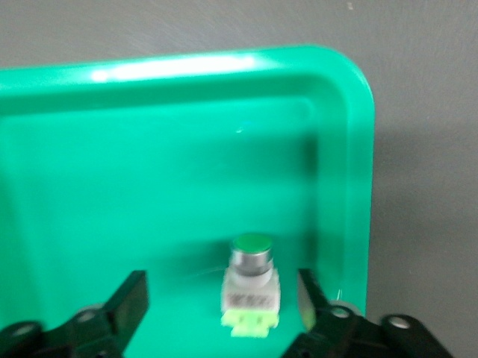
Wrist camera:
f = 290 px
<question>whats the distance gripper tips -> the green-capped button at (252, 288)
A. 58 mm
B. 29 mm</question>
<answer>B</answer>
